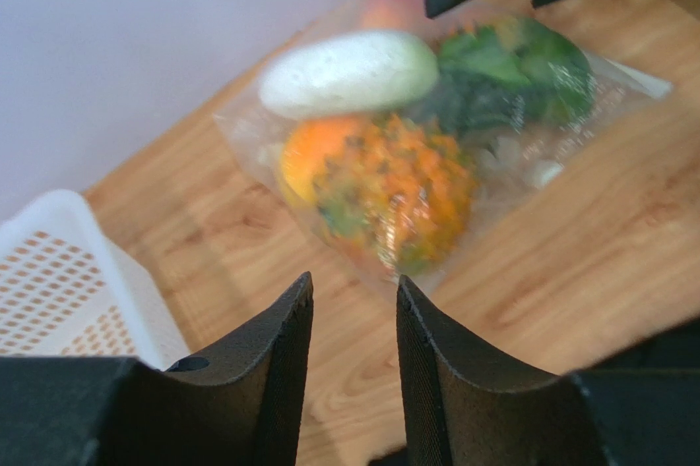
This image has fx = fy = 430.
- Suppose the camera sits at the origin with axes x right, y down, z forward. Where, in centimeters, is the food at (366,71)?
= 0.7, -10.5, 27.8
